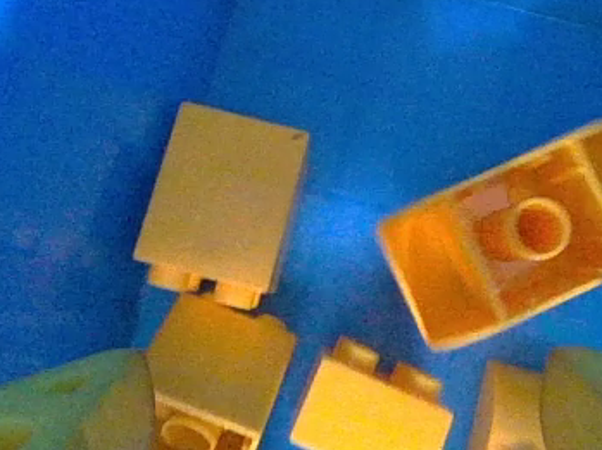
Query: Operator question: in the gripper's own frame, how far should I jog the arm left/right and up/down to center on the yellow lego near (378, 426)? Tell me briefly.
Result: Shift 0.007 m to the right and 0.050 m down.
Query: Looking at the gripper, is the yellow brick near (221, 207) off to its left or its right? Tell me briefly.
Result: Left.
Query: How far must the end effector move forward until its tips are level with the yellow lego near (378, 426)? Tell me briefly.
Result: Close to 0.035 m.
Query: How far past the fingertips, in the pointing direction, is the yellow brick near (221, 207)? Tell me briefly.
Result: Roughly 0.062 m ahead of the tips.
